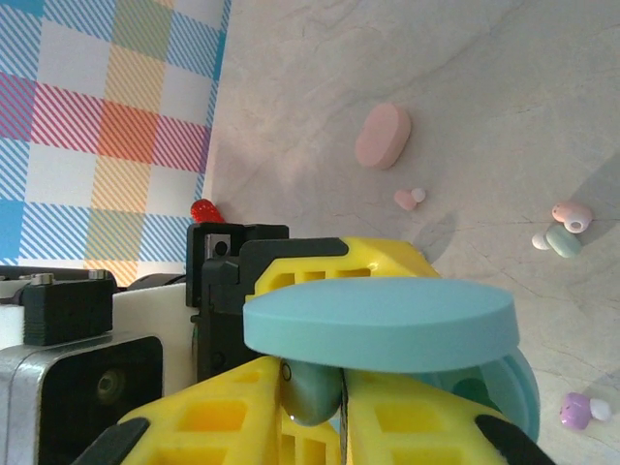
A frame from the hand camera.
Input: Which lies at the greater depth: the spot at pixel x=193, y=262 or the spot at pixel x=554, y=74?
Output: the spot at pixel x=554, y=74
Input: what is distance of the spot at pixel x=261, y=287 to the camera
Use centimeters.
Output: 13 centimetres
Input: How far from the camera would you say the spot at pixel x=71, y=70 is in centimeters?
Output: 57 centimetres
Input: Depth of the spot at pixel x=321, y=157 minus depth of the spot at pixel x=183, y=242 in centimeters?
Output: -29 centimetres
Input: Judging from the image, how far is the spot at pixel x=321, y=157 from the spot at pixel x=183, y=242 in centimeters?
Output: 40 centimetres
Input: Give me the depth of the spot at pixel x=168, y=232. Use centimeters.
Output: 71 centimetres
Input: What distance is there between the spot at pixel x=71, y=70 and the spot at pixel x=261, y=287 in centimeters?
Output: 61 centimetres
